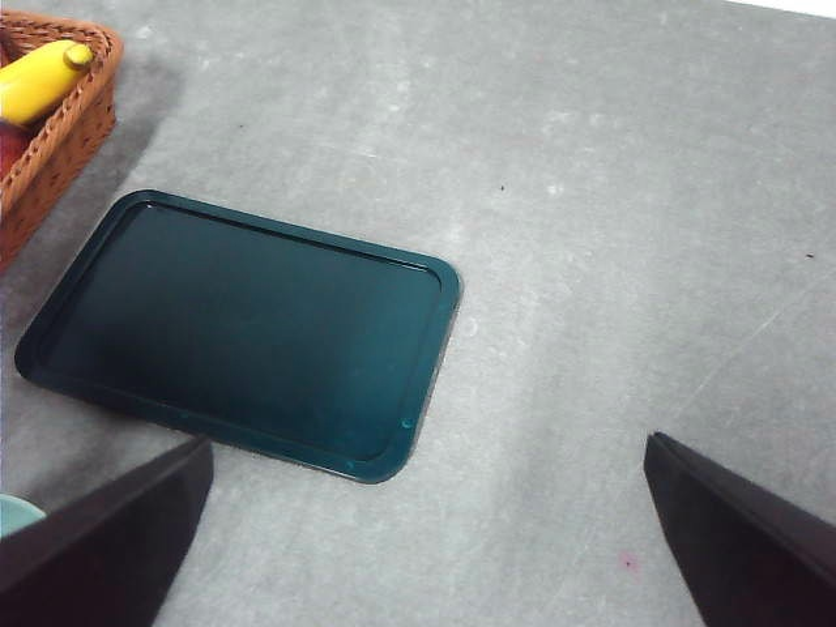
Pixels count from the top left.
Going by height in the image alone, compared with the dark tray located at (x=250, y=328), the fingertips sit lower.
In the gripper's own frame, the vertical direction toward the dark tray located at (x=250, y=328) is down.
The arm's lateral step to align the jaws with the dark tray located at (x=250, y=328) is 12.1 centimeters left.
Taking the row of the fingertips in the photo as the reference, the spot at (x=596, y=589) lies below it.
